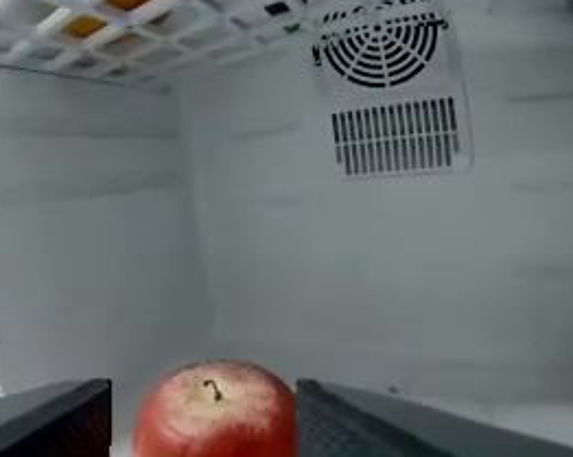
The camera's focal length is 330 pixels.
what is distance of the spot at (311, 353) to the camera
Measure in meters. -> Close to 0.294 m.
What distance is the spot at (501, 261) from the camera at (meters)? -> Depth: 0.229 m.
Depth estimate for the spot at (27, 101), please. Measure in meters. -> It's roughly 0.140 m from the lens.
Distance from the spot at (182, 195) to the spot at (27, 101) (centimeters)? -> It comes to 15.7 cm.
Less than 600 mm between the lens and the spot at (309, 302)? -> yes
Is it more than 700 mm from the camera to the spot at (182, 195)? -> no
